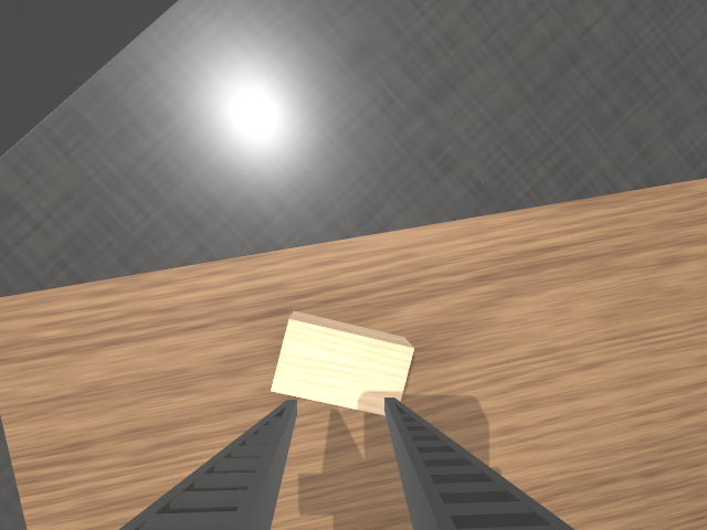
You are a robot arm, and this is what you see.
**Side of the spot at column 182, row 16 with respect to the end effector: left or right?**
left

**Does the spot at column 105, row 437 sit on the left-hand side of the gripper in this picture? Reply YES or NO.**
YES

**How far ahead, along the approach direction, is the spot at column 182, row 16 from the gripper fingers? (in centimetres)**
approximately 5.9 centimetres

